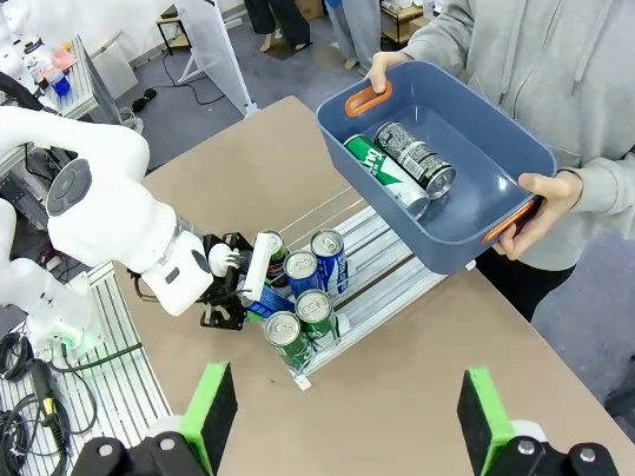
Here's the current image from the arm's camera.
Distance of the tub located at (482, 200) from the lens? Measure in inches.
20.2 in

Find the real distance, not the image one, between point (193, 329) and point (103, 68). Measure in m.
2.620 m

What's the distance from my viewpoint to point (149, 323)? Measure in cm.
78.1 cm

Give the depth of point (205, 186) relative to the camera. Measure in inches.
37.5 in

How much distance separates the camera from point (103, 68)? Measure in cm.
258.0 cm

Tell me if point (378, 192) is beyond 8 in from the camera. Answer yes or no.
yes

